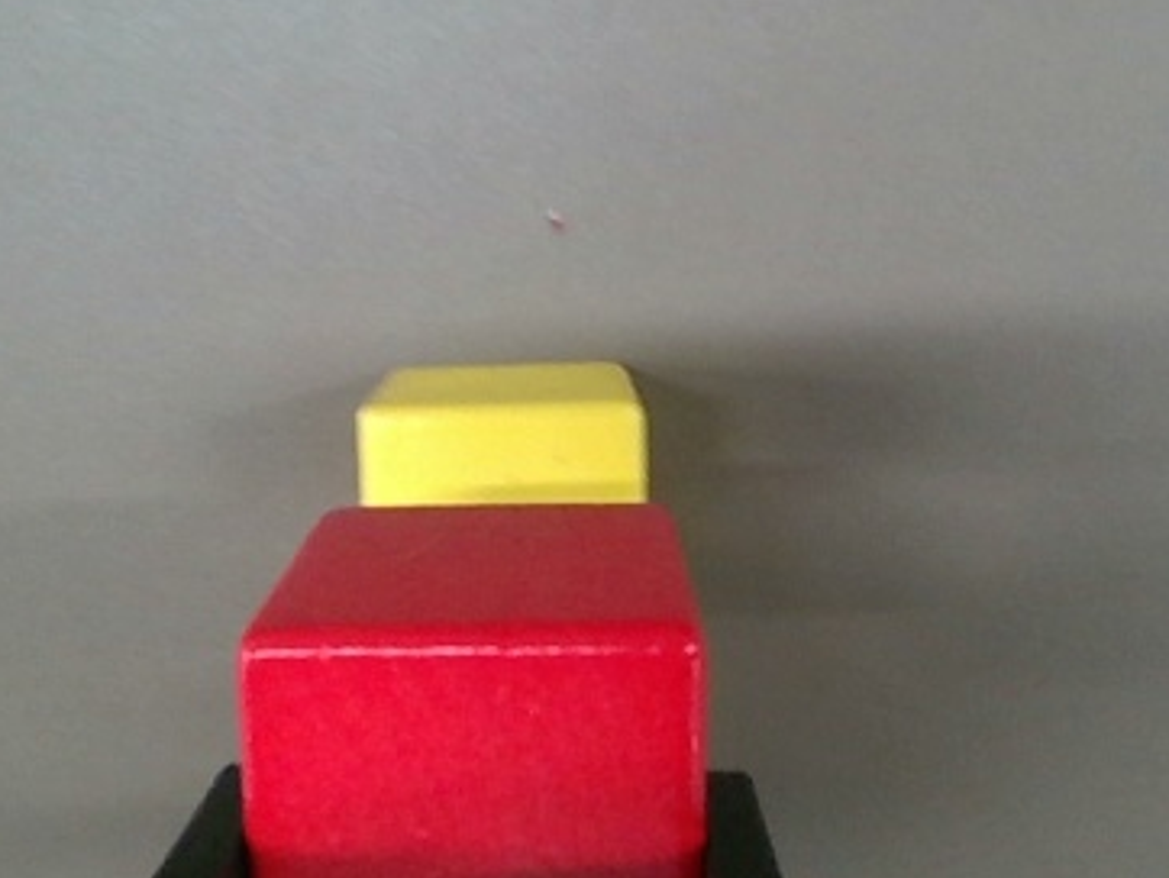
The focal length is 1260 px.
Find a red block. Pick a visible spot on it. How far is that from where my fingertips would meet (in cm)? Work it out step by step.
Where the fingertips would meet: pixel (483, 835), depth ≈ 16.4 cm
Red block: pixel (473, 753), depth ≈ 13.4 cm
Forward = object depth - fingertip depth = 13.4 - 16.4 = -3.0 cm
Right of the fingertips ≈ 0.1 cm
Down from the fingertips ≈ -2.0 cm
Straight-line distance = sqrt(forward^2 + right^2 + down^2) = sqrt((-3.0)^2 + 0.1^2 + (-2.0)^2) = 3.6 cm
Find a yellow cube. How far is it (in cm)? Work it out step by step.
Pixel: (505, 437)
Edges: (356, 434), (647, 434)
Apparent span = 647 - 356 = 291 px
True span ≈ 5.2 cm
Distance from the camera = focal length * true span / apparent span = 1260 * 5.2 / 291 = 22.5 cm
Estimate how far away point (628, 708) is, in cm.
13.4
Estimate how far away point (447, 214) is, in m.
0.262
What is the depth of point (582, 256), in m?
0.264
